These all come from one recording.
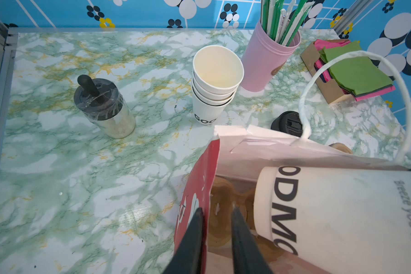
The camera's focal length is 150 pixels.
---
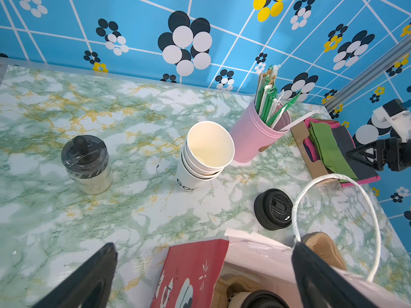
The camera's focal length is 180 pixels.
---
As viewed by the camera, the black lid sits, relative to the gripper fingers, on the left.
